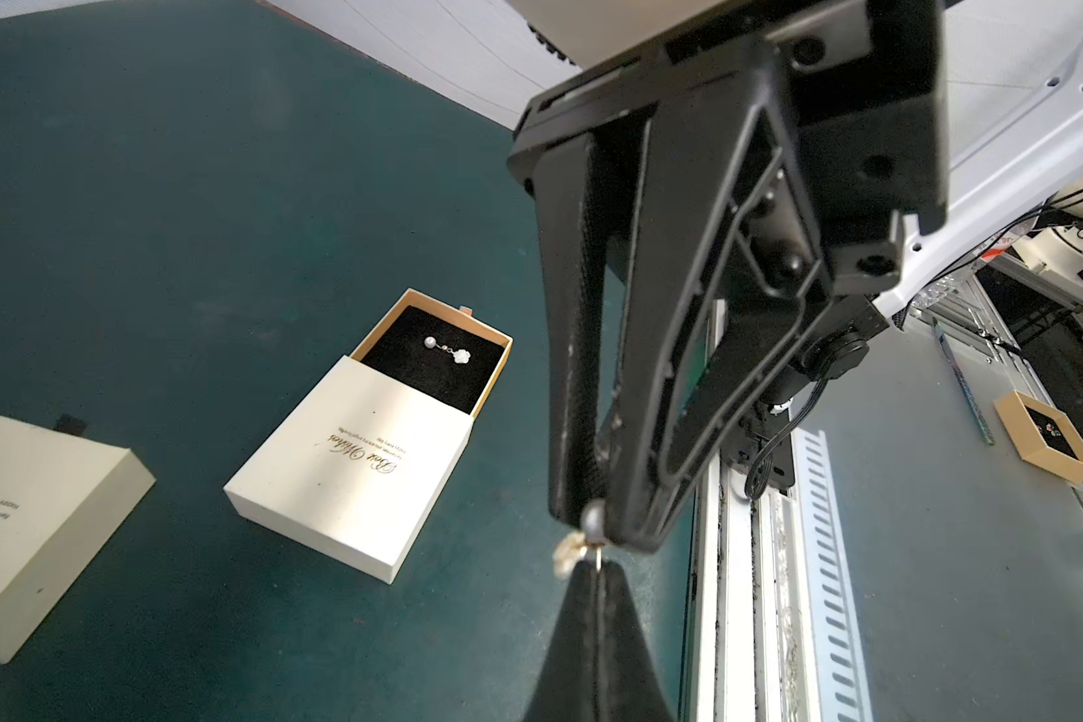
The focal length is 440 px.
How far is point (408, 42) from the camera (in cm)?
58.6
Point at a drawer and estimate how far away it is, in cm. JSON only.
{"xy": [497, 363], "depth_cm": 32.8}
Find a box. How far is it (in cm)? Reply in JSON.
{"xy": [357, 464], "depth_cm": 23.9}
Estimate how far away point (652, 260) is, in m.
0.083
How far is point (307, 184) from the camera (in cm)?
39.3
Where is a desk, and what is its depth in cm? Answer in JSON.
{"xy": [183, 167], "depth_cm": 35.8}
